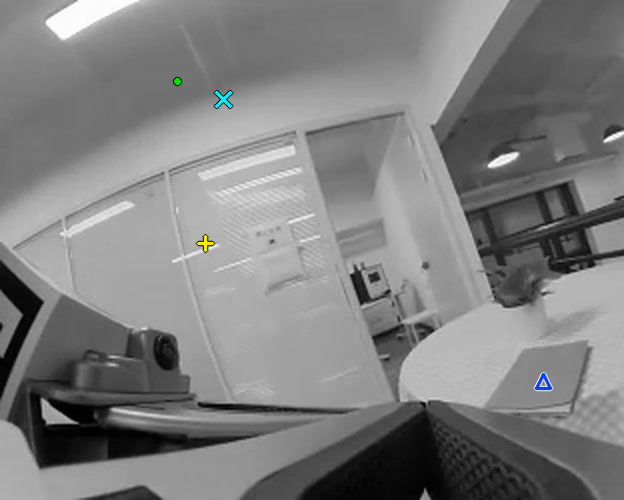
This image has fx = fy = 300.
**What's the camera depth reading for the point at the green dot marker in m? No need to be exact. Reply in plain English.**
The distance from the camera to the point at the green dot marker is 2.6m.

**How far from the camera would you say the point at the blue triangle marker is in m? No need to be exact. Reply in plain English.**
The point at the blue triangle marker sits 0.4m from the camera.

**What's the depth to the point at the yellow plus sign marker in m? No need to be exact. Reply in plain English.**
Along the camera's viewing axis, the point at the yellow plus sign marker is 2.4m out.

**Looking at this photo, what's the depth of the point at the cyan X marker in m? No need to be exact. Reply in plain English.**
In camera coordinates, the point at the cyan X marker has a depth of 2.5m.

